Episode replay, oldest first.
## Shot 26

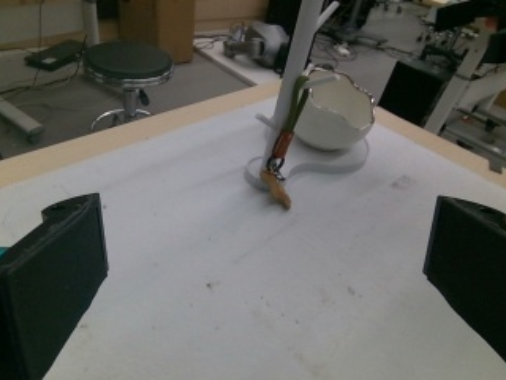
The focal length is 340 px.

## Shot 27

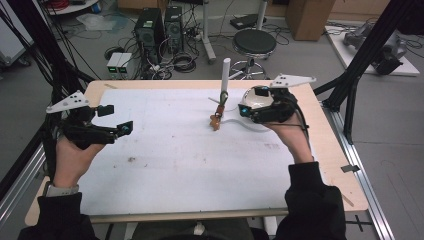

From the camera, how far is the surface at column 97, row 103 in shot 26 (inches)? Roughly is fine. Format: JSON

{"value_in": 70}

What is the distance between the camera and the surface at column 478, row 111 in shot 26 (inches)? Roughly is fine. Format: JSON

{"value_in": 98}

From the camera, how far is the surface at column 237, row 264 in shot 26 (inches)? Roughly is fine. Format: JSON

{"value_in": 14}

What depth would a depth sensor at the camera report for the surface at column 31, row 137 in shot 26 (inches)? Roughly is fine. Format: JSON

{"value_in": 55}

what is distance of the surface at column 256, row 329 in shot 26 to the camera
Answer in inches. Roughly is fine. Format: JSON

{"value_in": 12}

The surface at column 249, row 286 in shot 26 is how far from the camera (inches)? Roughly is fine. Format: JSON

{"value_in": 13}

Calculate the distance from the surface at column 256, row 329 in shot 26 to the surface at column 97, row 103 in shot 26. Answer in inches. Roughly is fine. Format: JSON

{"value_in": 70}

